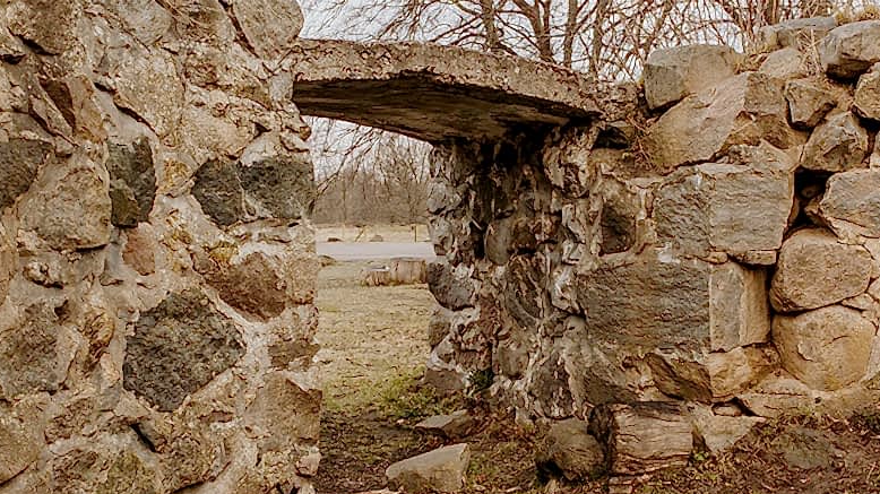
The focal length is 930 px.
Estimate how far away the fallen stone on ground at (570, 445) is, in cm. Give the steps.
Edges: (535, 458), (606, 458)
Real size: about 27.6 cm
Size in pixels = 606 - 535 = 71 px
Depth = focal length * real size / size in pixels = 930 * 27.6 / 71 = 361.5 cm
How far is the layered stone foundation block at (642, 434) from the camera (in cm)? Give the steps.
Edges: (592, 430), (694, 430)
Real size: about 39.1 cm
Size in pixels = 694 - 592 = 102 px
Depth = focal length * real size / size in pixels = 930 * 39.1 / 102 = 356.5 cm
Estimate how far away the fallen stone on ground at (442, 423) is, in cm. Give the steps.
Edges: (415, 428), (474, 417)
Real size: about 30.6 cm
Size in pixels = sqrt((474 - 415)^2 + (428 - 417)^2) = 60 px
Depth = focal length * real size / size in pixels = 930 * 30.6 / 60 = 474.3 cm
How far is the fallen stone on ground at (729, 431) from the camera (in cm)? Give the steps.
Edges: (694, 410), (764, 422)
Real size: about 28.0 cm
Size in pixels = sqrt((764 - 694)^2 + (422 - 410)^2) = 71 px
Depth = focal length * real size / size in pixels = 930 * 28.0 / 71 = 366.8 cm
